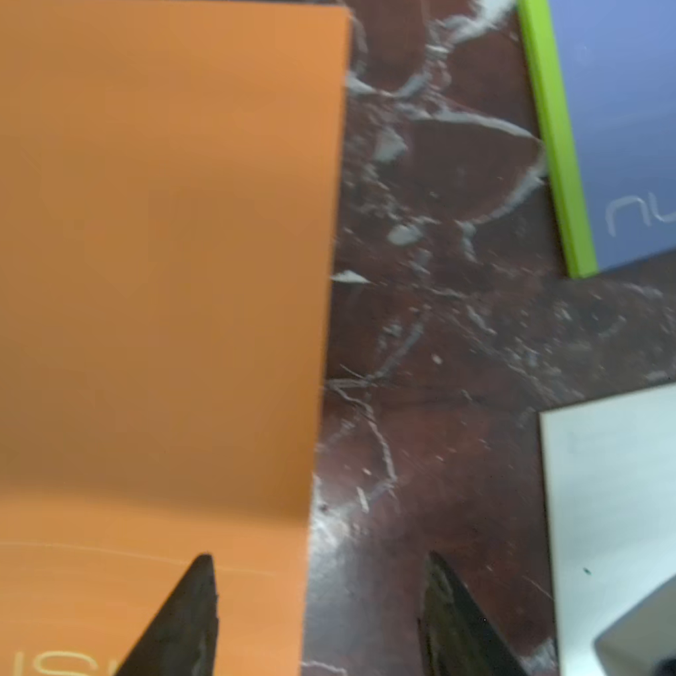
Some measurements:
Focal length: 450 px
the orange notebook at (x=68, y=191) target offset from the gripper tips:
7.4 cm to the left, 5.9 cm up and 7.4 cm forward
